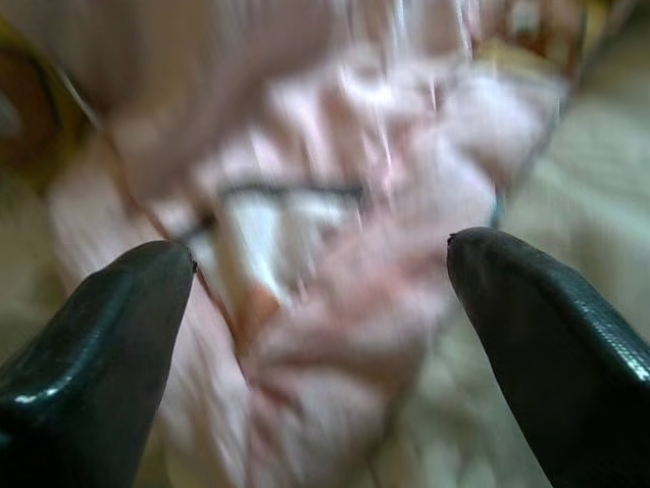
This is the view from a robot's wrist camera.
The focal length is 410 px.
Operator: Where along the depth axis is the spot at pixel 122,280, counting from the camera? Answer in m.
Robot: Roughly 0.07 m.
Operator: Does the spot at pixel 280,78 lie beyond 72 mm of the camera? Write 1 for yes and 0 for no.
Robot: 1
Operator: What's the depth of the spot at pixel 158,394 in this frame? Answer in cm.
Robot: Roughly 8 cm.
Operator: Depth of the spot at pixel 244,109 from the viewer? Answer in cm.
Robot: Roughly 15 cm.
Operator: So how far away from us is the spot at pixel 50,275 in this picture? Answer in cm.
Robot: Roughly 15 cm.
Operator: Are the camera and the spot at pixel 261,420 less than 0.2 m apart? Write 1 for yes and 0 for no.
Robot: 1
